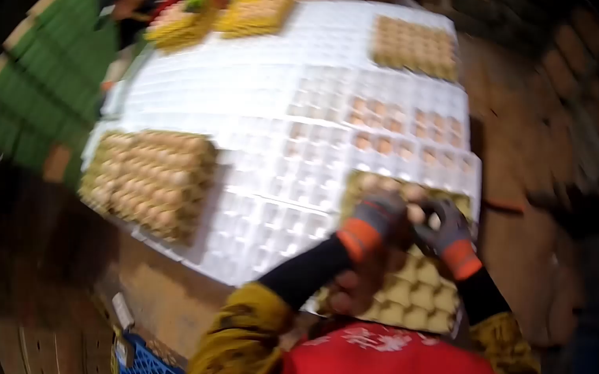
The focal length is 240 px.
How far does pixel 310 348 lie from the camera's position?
9.80 inches

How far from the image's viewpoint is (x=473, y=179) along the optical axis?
534mm

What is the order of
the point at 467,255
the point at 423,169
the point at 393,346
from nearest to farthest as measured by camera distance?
the point at 393,346 < the point at 467,255 < the point at 423,169

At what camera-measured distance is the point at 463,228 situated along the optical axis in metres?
0.335

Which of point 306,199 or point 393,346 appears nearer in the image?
point 393,346

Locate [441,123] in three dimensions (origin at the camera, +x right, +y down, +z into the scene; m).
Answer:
(0.408, -0.188, 0.600)

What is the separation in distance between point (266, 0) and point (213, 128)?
67.9 centimetres

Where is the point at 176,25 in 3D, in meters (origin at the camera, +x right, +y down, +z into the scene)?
(-0.637, -0.807, 0.898)

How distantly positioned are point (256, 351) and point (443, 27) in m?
1.148

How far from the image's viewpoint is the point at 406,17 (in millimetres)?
769

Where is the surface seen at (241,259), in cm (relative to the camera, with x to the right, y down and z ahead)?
(-15.1, 18.5, 59.4)

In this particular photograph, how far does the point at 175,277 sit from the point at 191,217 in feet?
4.376

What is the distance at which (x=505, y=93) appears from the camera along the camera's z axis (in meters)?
1.502

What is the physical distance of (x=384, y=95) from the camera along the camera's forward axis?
67.5cm

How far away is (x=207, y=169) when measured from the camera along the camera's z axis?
0.624m

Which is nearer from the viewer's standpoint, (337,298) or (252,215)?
(337,298)

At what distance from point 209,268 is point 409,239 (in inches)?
19.69

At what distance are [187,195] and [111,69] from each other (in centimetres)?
118.3

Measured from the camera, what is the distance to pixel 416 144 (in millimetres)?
593

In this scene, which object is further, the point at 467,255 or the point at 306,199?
the point at 306,199

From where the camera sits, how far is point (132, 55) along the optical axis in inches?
44.10

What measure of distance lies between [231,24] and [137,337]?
7.983ft

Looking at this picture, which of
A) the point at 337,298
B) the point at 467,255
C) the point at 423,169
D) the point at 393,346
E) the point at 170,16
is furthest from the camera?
the point at 170,16
